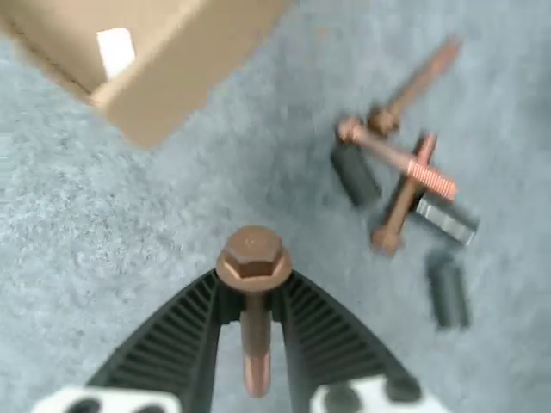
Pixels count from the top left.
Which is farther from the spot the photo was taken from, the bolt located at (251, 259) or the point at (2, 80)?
the point at (2, 80)
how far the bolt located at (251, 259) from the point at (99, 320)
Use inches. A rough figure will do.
6 inches
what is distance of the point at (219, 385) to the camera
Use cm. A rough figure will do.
22 centimeters
